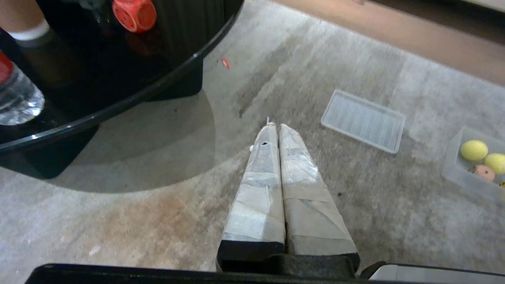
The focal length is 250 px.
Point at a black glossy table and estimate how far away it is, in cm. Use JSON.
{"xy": [129, 94], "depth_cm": 36.2}
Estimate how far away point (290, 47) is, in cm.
109.5
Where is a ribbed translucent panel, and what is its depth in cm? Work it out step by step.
Pixel: (362, 120)
Edge pixels: (326, 106), (401, 135)
Apparent size = √((401 - 326)² + (135 - 106)²) = 80 px
Actual size ≈ 27.3 cm
Depth = focal length · actual size / apparent size = 250 · 27.3 / 80 = 85.3 cm
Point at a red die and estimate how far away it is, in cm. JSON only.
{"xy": [133, 13], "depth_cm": 40.6}
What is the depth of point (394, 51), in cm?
111.5
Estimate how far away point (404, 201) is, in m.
0.749
